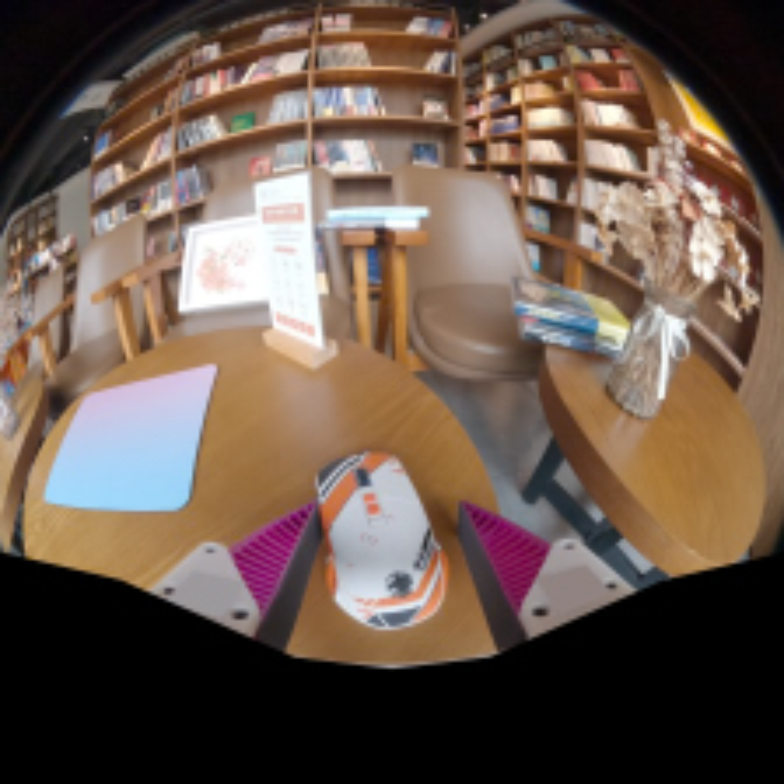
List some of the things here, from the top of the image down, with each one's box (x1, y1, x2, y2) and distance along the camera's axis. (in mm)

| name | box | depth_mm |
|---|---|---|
| stack of books | [315, 140, 382, 175] | 1284 |
| stack of books | [273, 140, 308, 172] | 1227 |
| brown leather chair | [392, 164, 542, 382] | 668 |
| brown leather chair | [164, 168, 350, 340] | 726 |
| white table sign | [256, 172, 326, 346] | 272 |
| stack of books | [322, 206, 430, 231] | 561 |
| framed picture | [178, 217, 270, 312] | 736 |
| stack of books | [511, 276, 630, 357] | 392 |

